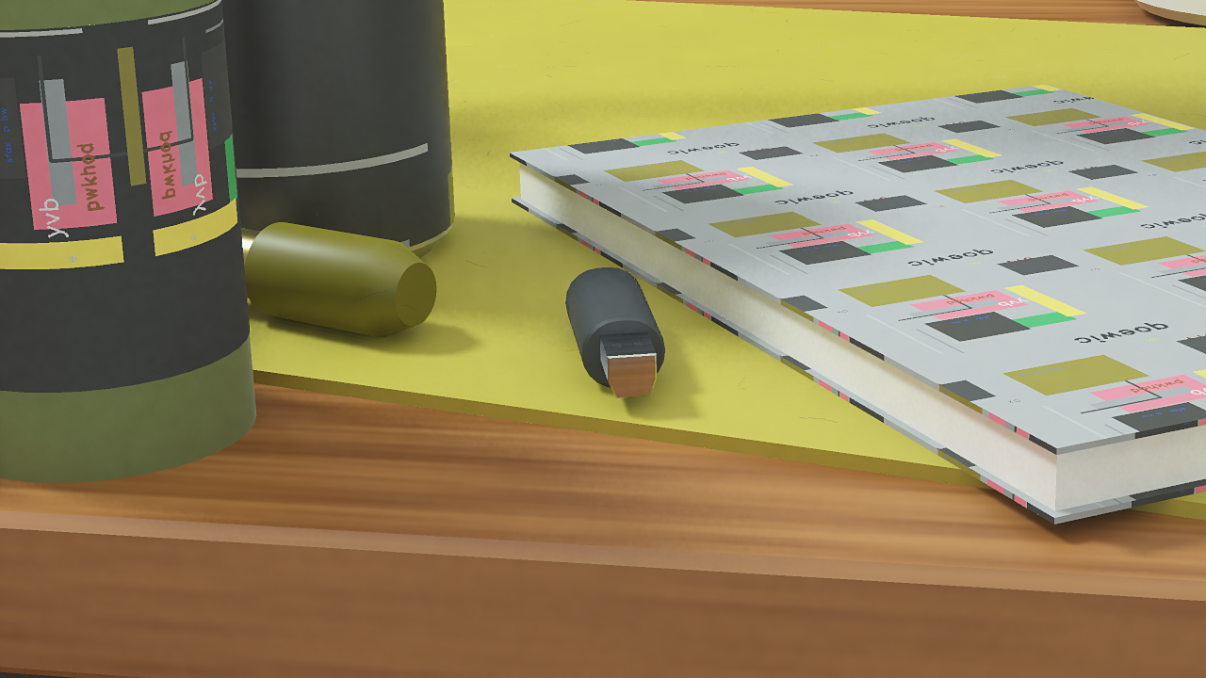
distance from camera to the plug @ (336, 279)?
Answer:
391 millimetres
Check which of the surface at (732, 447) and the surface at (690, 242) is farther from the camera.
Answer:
The surface at (690, 242)
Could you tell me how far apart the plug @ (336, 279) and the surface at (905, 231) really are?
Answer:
108 millimetres
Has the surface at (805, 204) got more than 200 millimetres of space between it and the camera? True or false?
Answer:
True
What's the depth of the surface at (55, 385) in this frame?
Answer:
335 millimetres
